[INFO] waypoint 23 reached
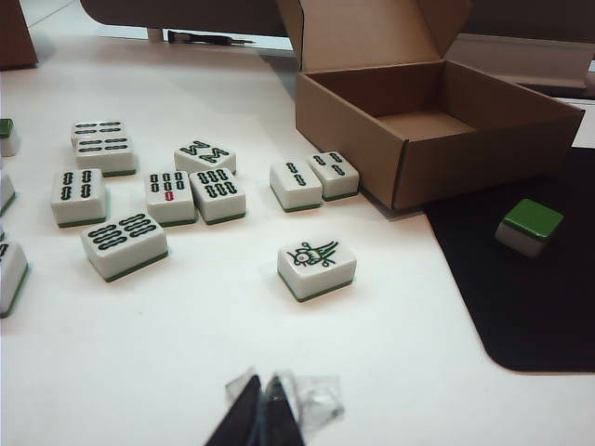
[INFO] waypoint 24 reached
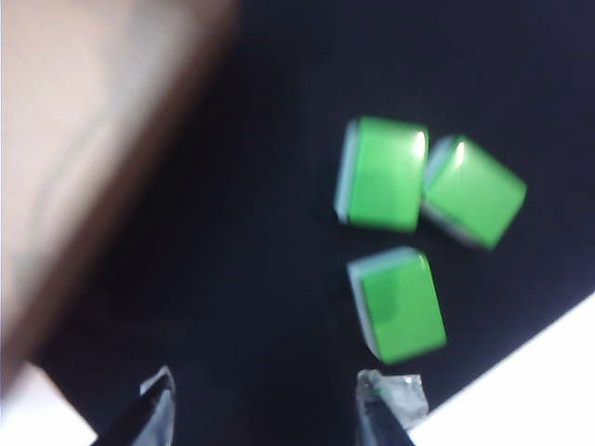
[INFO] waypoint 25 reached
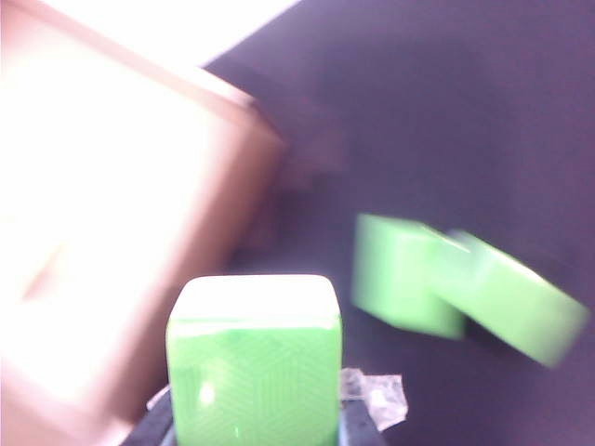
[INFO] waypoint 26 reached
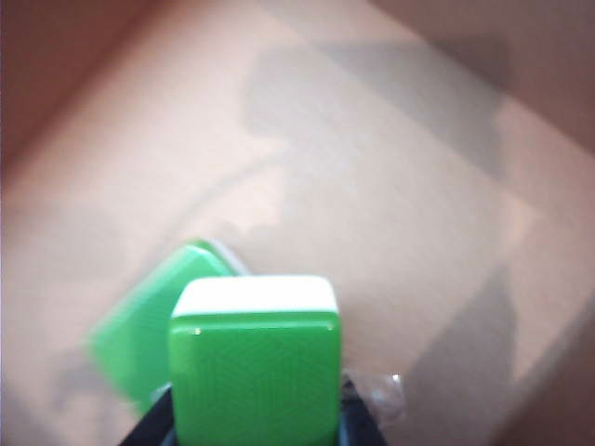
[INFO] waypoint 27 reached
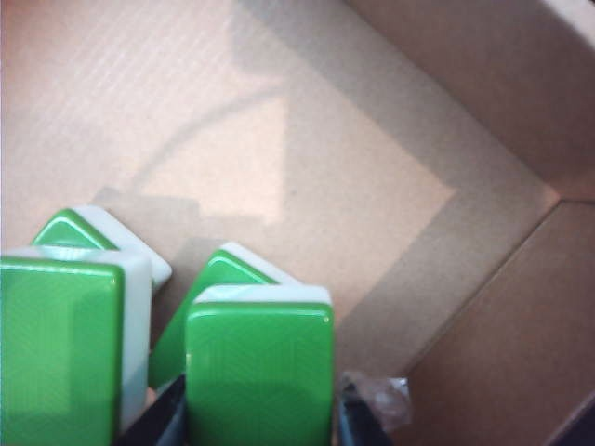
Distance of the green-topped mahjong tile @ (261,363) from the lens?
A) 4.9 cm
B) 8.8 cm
B) 8.8 cm
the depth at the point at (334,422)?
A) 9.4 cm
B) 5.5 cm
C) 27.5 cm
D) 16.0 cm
A) 9.4 cm
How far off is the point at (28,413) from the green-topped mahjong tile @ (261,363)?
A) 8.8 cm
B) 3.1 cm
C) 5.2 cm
C) 5.2 cm
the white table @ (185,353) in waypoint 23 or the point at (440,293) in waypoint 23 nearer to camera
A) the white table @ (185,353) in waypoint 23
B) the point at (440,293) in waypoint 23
A) the white table @ (185,353) in waypoint 23
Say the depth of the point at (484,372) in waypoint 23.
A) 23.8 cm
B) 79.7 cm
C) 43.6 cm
A) 23.8 cm
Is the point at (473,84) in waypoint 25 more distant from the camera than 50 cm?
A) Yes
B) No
B) No
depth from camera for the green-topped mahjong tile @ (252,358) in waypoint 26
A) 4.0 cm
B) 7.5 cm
B) 7.5 cm
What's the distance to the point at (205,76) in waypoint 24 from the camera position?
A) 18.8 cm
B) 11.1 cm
A) 18.8 cm
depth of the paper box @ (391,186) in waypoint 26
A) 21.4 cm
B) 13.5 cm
B) 13.5 cm
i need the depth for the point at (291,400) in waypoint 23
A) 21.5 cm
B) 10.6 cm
A) 21.5 cm
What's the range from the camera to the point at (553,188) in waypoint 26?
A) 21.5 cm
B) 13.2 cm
B) 13.2 cm
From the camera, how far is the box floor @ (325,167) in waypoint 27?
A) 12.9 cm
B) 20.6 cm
A) 12.9 cm
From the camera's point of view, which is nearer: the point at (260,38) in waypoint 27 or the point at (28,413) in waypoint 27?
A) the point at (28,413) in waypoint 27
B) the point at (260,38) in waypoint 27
A) the point at (28,413) in waypoint 27
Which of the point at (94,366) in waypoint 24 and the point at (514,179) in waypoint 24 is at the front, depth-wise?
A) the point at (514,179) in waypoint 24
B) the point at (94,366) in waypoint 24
B) the point at (94,366) in waypoint 24
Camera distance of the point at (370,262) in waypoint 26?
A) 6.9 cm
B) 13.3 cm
B) 13.3 cm
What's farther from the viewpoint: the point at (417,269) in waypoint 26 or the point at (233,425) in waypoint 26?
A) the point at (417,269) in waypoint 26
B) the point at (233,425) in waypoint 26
A) the point at (417,269) in waypoint 26
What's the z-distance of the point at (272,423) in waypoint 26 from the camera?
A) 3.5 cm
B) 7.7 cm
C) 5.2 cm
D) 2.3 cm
B) 7.7 cm
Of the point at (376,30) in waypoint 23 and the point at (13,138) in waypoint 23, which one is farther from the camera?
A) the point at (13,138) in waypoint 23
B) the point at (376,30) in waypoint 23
B) the point at (376,30) in waypoint 23
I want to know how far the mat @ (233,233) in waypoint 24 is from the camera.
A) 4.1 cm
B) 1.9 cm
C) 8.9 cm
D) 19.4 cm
D) 19.4 cm
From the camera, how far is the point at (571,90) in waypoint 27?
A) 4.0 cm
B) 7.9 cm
B) 7.9 cm
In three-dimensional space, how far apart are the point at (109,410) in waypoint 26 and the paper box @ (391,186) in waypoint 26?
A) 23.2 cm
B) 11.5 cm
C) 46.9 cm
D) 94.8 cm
B) 11.5 cm
